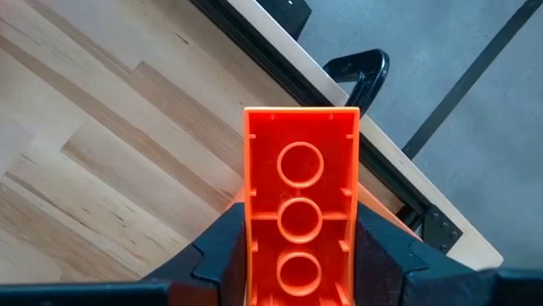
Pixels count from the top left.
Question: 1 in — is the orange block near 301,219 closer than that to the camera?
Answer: No.

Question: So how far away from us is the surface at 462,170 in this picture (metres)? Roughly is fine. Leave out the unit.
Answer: 1.50

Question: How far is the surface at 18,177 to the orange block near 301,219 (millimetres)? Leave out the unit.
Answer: 311

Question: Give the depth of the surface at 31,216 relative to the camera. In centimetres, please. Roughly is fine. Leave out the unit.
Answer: 29

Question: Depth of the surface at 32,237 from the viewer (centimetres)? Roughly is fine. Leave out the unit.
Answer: 30

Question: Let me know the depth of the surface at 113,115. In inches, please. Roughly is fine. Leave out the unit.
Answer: 12

